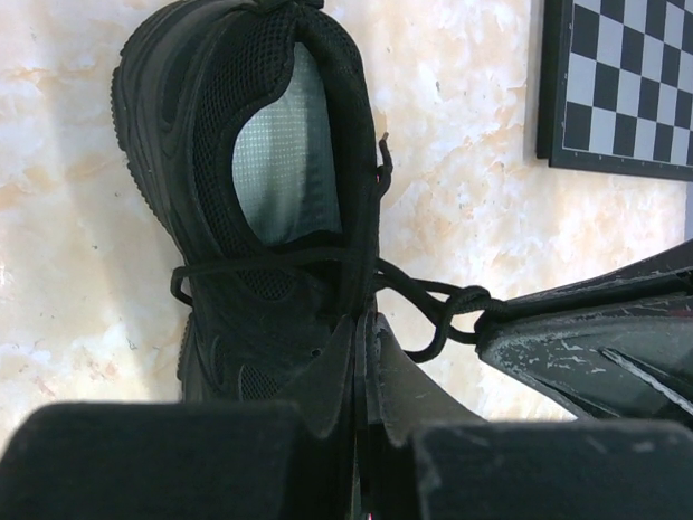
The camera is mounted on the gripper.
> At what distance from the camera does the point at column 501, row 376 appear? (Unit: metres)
around 0.389 m
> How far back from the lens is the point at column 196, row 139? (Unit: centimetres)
around 15.8 cm
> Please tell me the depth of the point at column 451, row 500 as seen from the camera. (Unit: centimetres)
around 3.0 cm
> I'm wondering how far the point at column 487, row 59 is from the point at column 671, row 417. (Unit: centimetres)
around 27.1 cm
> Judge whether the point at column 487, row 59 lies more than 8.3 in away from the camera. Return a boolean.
true
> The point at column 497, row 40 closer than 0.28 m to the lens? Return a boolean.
false
